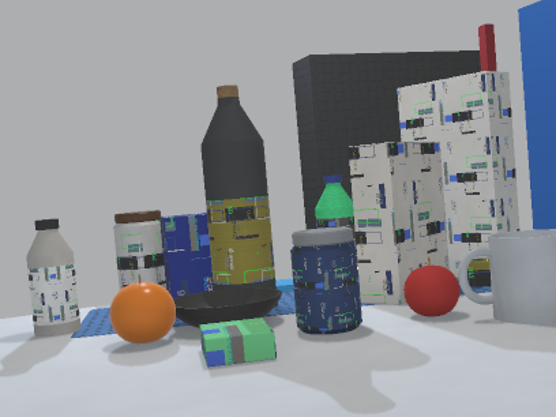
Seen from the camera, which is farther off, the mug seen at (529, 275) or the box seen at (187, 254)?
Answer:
Between the mug seen at (529, 275) and the box seen at (187, 254), the object deeper in the scene is the box.
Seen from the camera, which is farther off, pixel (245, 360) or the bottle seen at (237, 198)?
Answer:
Between pixel (245, 360) and the bottle seen at (237, 198), the object deeper in the scene is the bottle seen at (237, 198).
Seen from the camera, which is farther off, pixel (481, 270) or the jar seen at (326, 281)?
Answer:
Between pixel (481, 270) and the jar seen at (326, 281), the object deeper in the scene is pixel (481, 270).
